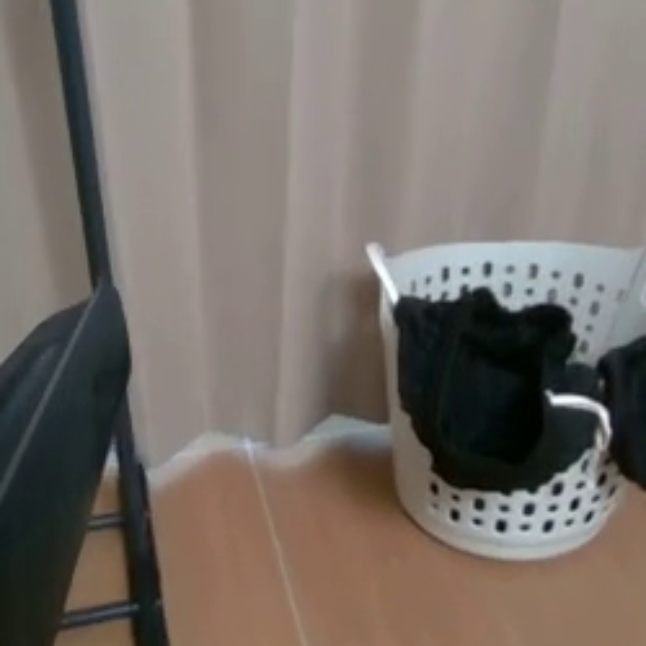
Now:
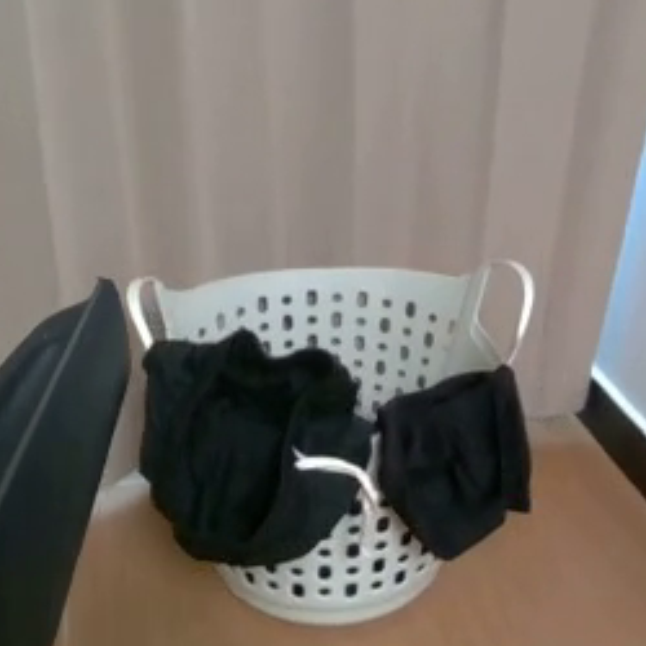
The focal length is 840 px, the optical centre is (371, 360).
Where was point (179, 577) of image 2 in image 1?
[374, 518]
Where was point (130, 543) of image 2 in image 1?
[321, 491]
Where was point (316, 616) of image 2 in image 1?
[507, 551]
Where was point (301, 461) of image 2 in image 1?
[553, 398]
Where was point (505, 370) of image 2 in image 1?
out of view
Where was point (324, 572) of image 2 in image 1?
[528, 509]
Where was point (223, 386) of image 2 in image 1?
[464, 336]
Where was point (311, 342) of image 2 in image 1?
hidden
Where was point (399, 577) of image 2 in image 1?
[588, 517]
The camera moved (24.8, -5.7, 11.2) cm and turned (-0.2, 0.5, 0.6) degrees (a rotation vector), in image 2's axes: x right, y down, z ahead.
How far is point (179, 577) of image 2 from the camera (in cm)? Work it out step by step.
In image 1: (374, 518)
Lens distortion: small
With the camera's turn undone = (374, 518) rotated by (0.2, -0.5, -0.6) degrees = (368, 515)
Parallax in x = 368 − 179 = 189 px
Pixels from centre = 368 − 371 = -3 px
Depth = (focal length × move right − pixels from centre × move ahead) ÷ parallax = (840 × 24.8 − (-3) × 11.2) ÷ 189 = (20832 − (-33.6)) ÷ 189 = 20865.6 ÷ 189 = 110.4 cm
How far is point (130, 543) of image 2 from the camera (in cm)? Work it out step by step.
In image 1: (321, 491)
Lens distortion: small
With the camera's turn undone = (321, 491) rotated by (0.2, -0.5, -0.6) degrees = (315, 489)
Parallax in x = 315 − 130 = 185 px
Pixels from centre = 315 − 371 = -56 px
Depth = (focal length × move right − pixels from centre × move ahead) ÷ parallax = (840 × 24.8 − (-56) × 11.2) ÷ 185 = (20832 − (-627.2)) ÷ 185 = 21459.2 ÷ 185 = 116.0 cm
